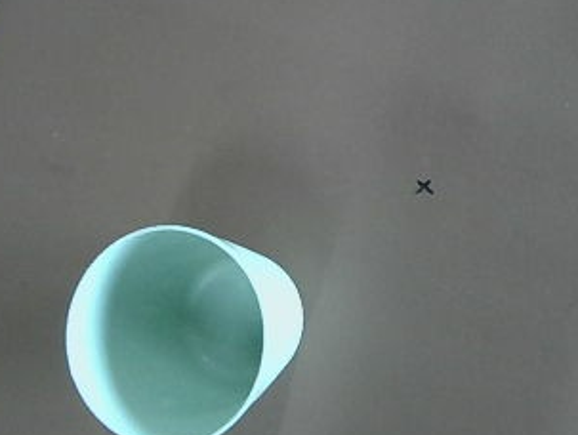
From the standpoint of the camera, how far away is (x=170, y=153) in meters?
0.406

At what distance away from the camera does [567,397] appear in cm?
35.3

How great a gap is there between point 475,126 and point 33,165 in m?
0.208

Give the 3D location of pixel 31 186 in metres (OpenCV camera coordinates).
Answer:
(-0.121, -0.015, 0.425)

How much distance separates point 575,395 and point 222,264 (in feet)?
0.514

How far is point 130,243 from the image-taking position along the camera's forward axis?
0.322m

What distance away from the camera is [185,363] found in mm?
387

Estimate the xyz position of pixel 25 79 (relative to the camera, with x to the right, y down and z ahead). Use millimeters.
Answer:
(-126, -67, 428)

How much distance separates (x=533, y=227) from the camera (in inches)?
14.11

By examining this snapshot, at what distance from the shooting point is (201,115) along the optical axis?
402 millimetres

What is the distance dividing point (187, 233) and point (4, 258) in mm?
148

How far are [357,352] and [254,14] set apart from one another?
0.514ft

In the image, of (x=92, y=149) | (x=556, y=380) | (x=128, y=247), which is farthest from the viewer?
(x=92, y=149)

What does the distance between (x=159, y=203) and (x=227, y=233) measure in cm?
3.6

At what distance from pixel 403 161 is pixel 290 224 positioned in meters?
0.057

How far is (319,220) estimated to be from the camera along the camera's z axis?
38.4 cm

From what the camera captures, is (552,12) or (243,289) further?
(243,289)

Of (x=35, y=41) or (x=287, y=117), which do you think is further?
(x=35, y=41)

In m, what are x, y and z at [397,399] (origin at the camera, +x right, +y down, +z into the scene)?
(0.046, 0.076, 0.372)

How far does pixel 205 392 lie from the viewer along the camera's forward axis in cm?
37.5

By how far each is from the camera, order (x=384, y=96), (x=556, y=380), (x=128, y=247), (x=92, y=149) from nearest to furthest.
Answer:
(x=128, y=247) < (x=556, y=380) < (x=384, y=96) < (x=92, y=149)

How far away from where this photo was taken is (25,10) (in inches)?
16.92
